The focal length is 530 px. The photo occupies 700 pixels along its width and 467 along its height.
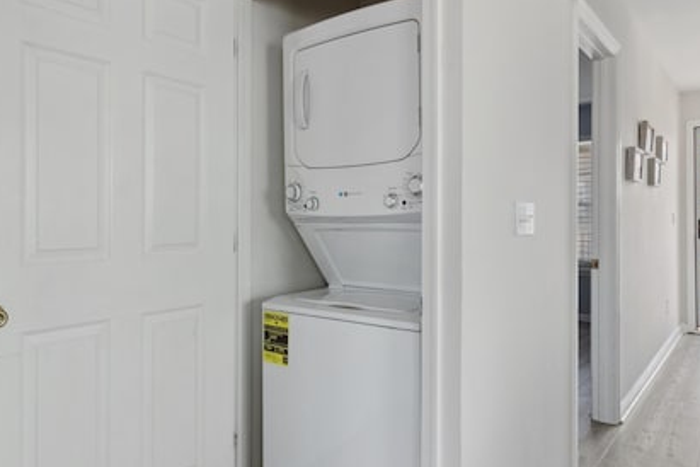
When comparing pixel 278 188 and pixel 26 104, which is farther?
pixel 278 188

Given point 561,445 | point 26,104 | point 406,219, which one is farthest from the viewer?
point 561,445

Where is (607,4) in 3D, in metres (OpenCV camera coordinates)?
(1.33, -1.19, 2.72)

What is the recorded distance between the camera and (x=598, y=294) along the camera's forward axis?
2.89 meters

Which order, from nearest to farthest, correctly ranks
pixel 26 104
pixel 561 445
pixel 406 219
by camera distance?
pixel 26 104 → pixel 406 219 → pixel 561 445

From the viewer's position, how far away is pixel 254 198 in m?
2.09

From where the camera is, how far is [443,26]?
57.7 inches

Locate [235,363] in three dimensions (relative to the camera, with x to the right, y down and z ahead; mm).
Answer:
(-438, 497, 2019)

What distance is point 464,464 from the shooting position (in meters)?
1.47

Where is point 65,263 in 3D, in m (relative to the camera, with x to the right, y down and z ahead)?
(-0.79, 0.08, 1.45)

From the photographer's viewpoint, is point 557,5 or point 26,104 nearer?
point 26,104

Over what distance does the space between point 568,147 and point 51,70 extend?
1.88 metres

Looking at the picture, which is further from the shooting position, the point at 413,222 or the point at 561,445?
the point at 561,445

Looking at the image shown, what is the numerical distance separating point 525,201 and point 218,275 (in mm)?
1107

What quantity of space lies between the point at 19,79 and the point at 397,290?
1373 millimetres

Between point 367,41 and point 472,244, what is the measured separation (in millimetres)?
791

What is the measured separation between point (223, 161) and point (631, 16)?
276 cm

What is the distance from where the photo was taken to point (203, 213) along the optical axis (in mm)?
1834

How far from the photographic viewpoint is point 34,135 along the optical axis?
1384mm

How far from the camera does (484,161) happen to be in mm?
1544

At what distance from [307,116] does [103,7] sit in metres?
0.74

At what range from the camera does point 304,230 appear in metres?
2.08

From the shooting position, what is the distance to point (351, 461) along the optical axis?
1754 millimetres
